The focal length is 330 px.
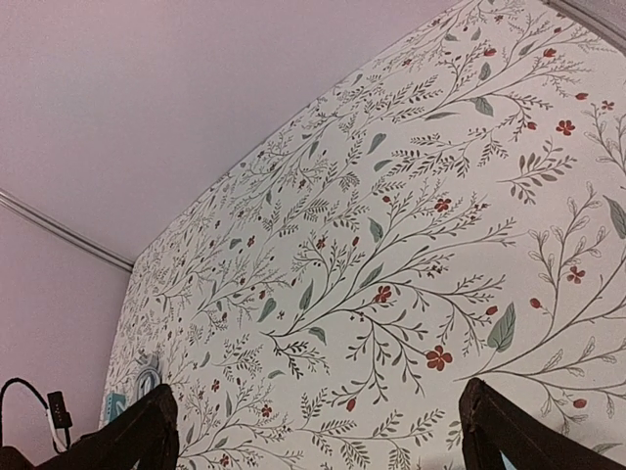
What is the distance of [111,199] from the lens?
71.4 centimetres

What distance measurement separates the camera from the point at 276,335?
13.24 inches

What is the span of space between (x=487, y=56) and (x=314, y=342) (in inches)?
13.96

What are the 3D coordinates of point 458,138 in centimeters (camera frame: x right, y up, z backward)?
(13.6, 8.9, -28.6)

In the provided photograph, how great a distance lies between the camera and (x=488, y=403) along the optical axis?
0.245 ft

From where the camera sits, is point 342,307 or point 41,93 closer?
point 342,307

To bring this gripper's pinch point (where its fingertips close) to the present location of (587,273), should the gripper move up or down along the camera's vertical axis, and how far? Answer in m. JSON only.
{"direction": "up", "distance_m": 0.027}

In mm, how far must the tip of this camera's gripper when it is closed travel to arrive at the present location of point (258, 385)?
256

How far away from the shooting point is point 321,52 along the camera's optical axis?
46.7 cm

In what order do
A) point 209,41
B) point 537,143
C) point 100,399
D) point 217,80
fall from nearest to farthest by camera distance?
point 537,143 → point 209,41 → point 217,80 → point 100,399

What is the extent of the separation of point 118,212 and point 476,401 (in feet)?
2.864

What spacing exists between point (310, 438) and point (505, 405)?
22.3 cm

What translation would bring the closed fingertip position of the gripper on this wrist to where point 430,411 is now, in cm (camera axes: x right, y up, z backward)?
(7.8, -6.8, -10.1)

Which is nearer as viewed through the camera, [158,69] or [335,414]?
[335,414]

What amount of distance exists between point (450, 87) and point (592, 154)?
181mm

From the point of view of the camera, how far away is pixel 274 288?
0.376m

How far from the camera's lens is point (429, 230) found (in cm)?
26.6

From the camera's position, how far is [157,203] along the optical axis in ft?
2.410

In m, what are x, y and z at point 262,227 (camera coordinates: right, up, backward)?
(-0.071, 0.008, -0.456)

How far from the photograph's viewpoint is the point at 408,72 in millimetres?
388

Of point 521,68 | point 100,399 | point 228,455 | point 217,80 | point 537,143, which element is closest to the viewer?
point 537,143

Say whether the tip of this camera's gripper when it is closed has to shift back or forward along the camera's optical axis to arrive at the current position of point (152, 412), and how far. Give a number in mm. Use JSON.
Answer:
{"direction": "back", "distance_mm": 17}

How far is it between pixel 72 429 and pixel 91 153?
68.2 centimetres

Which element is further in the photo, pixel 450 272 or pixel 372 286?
pixel 372 286

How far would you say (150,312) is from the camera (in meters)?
0.636

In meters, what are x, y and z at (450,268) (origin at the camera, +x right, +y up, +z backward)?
(0.103, -0.027, -0.237)

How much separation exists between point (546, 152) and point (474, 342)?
0.157 m
